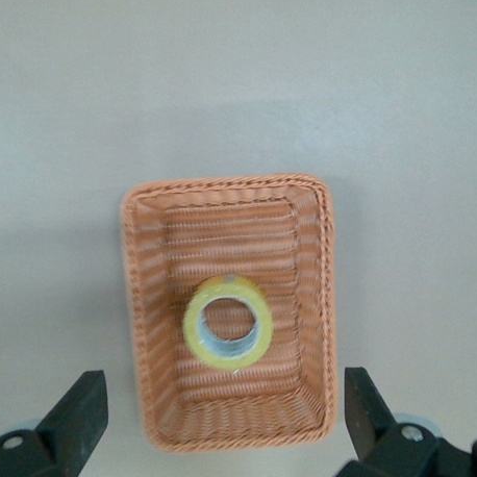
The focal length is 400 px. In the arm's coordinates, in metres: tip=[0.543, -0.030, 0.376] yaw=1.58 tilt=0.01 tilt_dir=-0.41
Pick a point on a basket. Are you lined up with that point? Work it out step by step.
Basket: at (262, 229)
Going straight down, the gripper lands at: (242, 239)
Offset right in the picture: about 0.026 m
Offset up in the picture: about 0.013 m
Picture right, in the arm's axes = (cos(yaw), sin(yaw)) = (cos(1.58), sin(1.58)) = (-0.009, 1.000)
Picture up, in the arm's axes = (-sin(yaw), cos(yaw)) = (-1.000, -0.009)
Move = offset right * picture right + offset up * picture up = 0.026 * (-0.009, 1.000) + 0.013 * (-1.000, -0.009) = (-0.013, 0.026) m
Goal = tip + move = (0.543, -0.030) + (-0.013, 0.026) = (0.530, -0.004) m
Distance to move = sqrt((-0.013)^2 + 0.026^2) = 0.029 m
Lined up (within 0.02 m)? 0.029 >= 0.02, so no
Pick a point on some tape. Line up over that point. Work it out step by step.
Tape: at (223, 354)
Going straight down, the gripper lands at: (242, 239)
Offset right in the picture: about -0.027 m
Offset up in the picture: about -0.145 m
Picture right, in the arm's axes = (cos(yaw), sin(yaw)) = (cos(1.58), sin(1.58)) = (-0.009, 1.000)
Picture up, in the arm's axes = (-sin(yaw), cos(yaw)) = (-1.000, -0.009)
Move = offset right * picture right + offset up * picture up = -0.027 * (-0.009, 1.000) + (-0.145) * (-1.000, -0.009) = (0.145, -0.026) m
Goal = tip + move = (0.543, -0.030) + (0.145, -0.026) = (0.688, -0.056) m
Distance to move = sqrt(0.145^2 + (-0.026)^2) = 0.147 m
Lined up already (within 0.02 m)? 0.147 >= 0.02, so no
